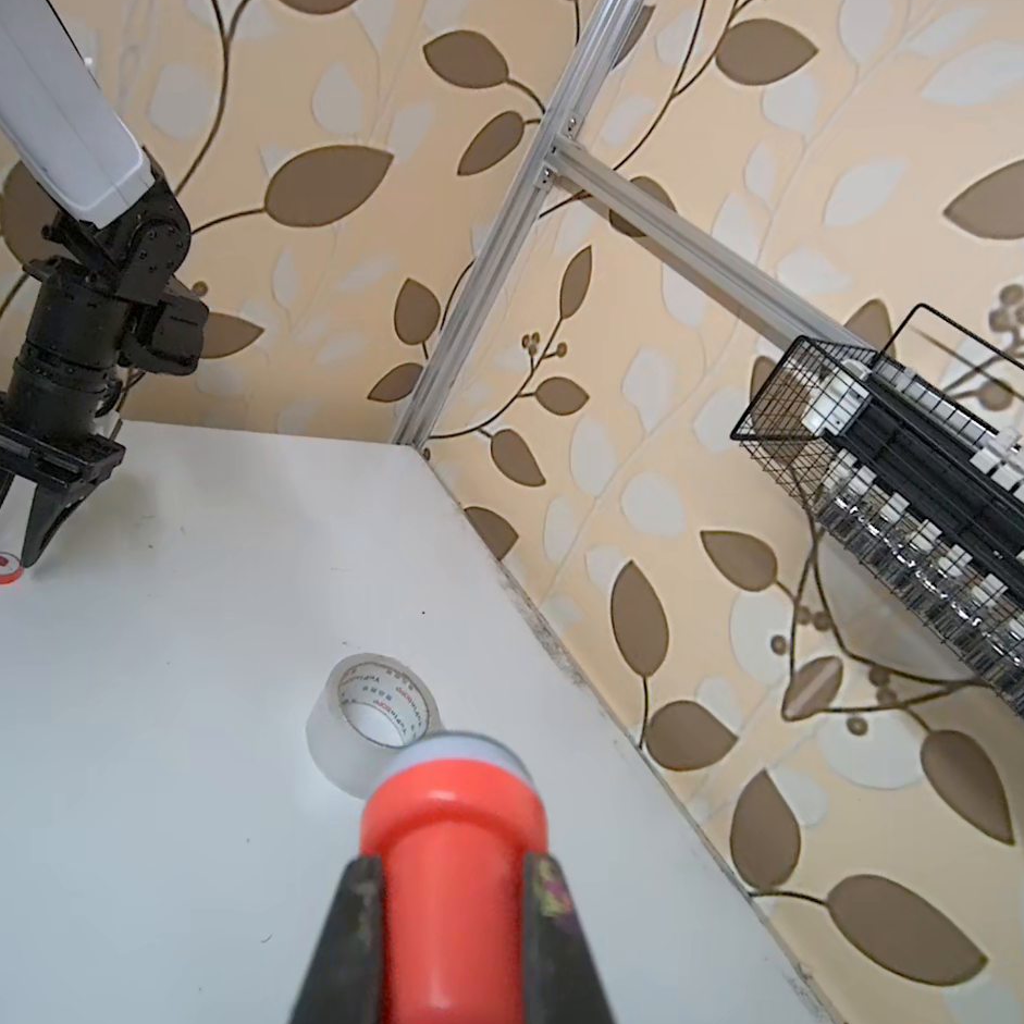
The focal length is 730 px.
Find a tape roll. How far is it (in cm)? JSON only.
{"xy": [358, 739], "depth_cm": 55.1}
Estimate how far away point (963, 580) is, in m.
0.444
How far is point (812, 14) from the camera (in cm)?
67.8
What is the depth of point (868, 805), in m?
0.635
